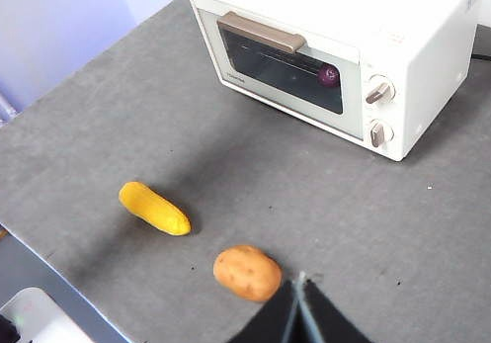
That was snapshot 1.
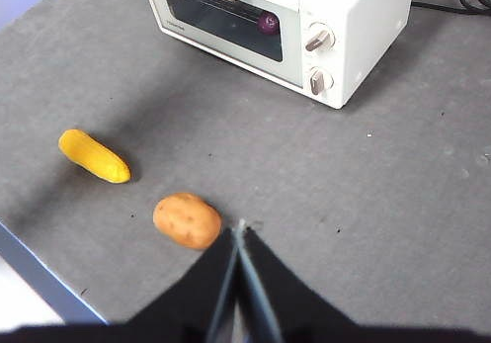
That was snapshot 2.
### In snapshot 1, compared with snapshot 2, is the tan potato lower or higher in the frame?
Lower

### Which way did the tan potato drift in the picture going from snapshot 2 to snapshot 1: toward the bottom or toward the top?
Toward the bottom

